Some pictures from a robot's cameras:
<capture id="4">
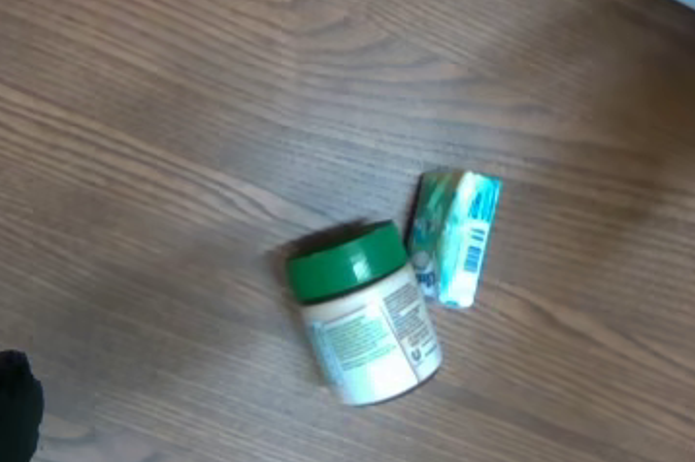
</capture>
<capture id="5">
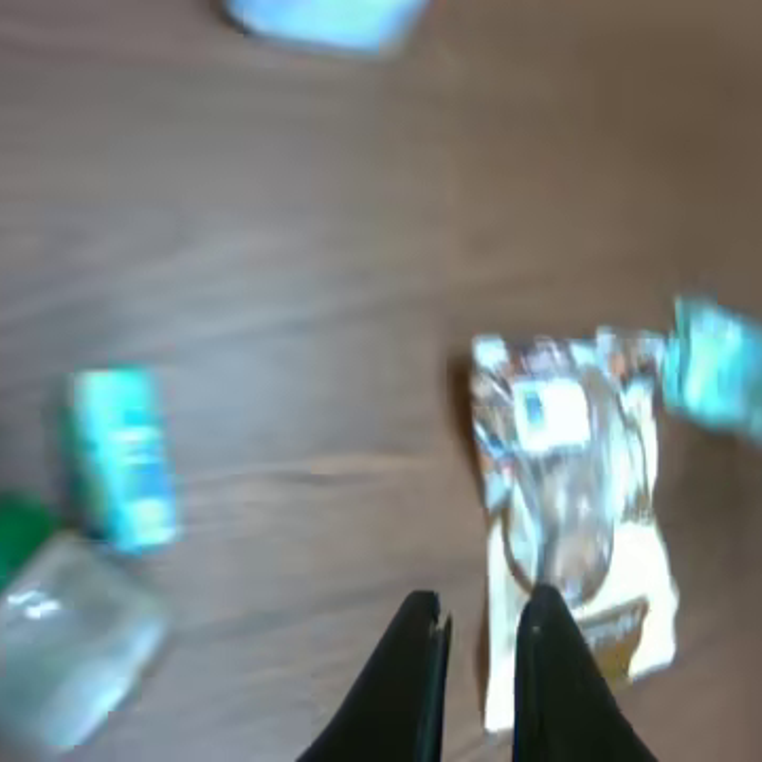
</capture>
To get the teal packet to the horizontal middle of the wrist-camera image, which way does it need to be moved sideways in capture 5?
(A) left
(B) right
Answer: B
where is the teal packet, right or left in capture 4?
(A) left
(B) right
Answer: B
